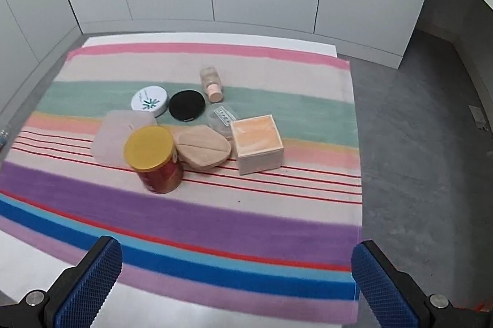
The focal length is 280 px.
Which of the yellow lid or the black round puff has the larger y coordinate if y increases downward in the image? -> the yellow lid
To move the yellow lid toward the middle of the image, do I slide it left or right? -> right
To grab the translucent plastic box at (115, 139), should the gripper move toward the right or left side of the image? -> left
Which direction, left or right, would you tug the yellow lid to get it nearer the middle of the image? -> right
